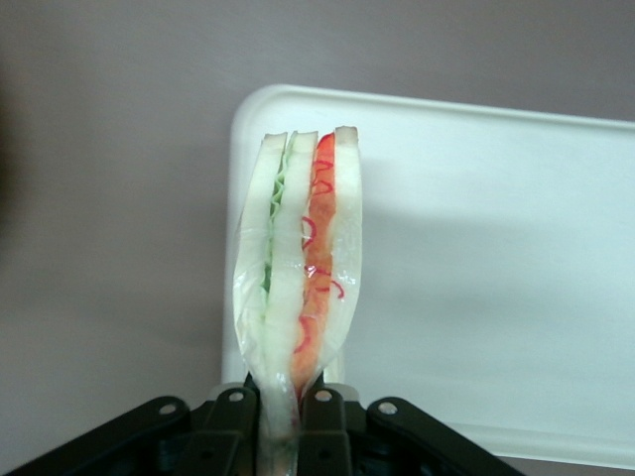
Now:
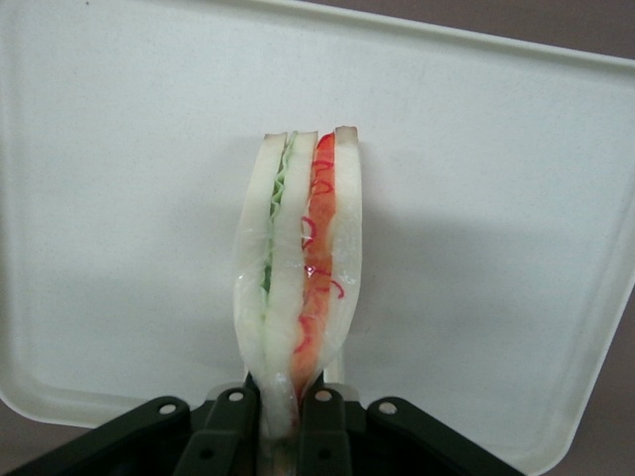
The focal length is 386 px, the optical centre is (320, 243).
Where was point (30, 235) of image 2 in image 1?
hidden
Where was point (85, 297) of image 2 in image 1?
hidden
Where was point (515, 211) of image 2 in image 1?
out of view
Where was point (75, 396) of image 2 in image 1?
hidden
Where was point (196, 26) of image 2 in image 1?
[410, 126]
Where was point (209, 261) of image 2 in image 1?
[406, 301]
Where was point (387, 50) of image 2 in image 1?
[557, 136]
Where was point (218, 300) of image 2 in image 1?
[410, 332]
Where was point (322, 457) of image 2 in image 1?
on the gripper
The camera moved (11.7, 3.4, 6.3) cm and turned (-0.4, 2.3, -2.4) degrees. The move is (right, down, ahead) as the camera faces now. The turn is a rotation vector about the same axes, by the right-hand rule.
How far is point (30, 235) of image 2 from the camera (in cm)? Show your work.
In image 1: hidden, so can't triangulate
Estimated depth ~ 22.5 cm
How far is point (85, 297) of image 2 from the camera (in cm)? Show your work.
In image 1: hidden, so can't triangulate
Estimated depth ~ 23.5 cm
